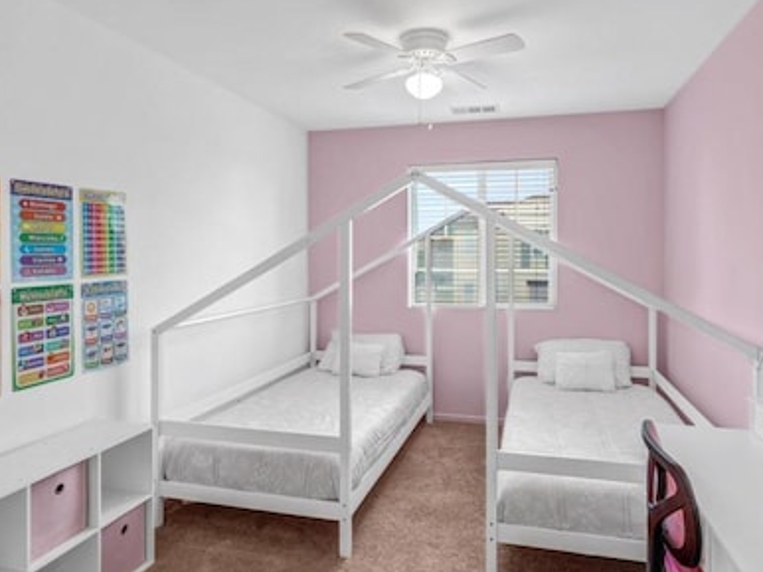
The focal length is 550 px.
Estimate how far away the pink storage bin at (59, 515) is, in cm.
206.2
